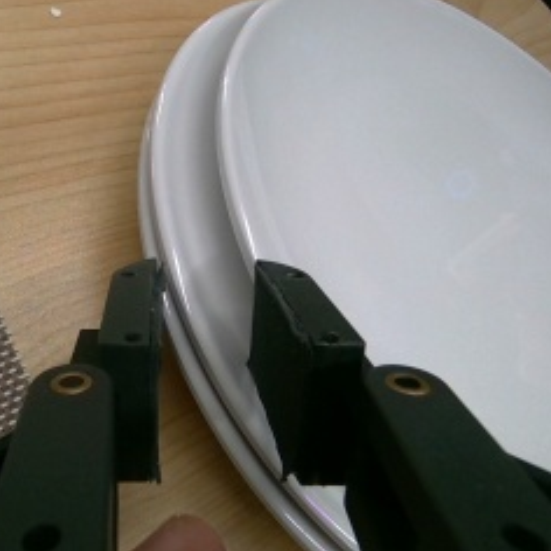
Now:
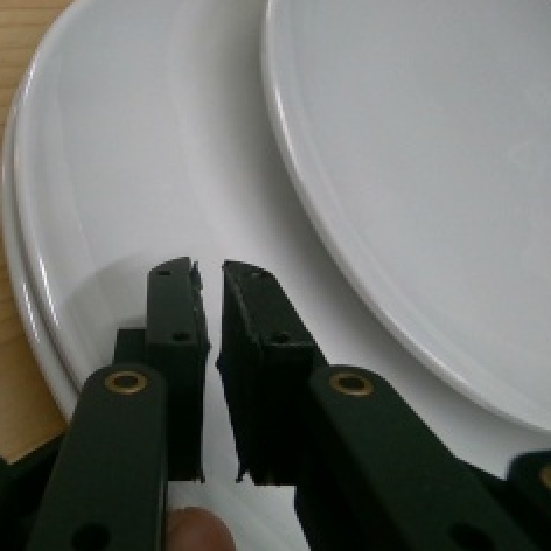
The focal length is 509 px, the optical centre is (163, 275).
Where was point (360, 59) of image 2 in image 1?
[472, 83]
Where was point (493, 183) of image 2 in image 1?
out of view
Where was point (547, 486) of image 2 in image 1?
on the gripper
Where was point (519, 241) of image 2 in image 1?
out of view
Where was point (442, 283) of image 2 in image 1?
out of view
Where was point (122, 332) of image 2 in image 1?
on the gripper
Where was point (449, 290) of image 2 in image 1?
out of view
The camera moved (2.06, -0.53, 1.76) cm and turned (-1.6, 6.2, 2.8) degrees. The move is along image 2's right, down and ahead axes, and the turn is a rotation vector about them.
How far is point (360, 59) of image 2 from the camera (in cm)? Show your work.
In image 1: (472, 83)
Lens distortion: small
Without the rotation = (472, 83) rotated by (1.6, -6.2, -2.8) degrees = (394, 65)
Shift in x = 394 - 360 = 34 px
Pixels from centre = 394 - 163 = 231 px
Depth = (focal length * move right - pixels from centre * move ahead) / shift = (509 * 2.06 - 231 * 1.76) / 34 = (1048.54 - 406.56) / 34 = 641.98 / 34 = 18.9 cm
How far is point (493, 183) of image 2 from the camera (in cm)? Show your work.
In image 1: out of view, so can't triangulate
Depth by eye: about 18.8 cm
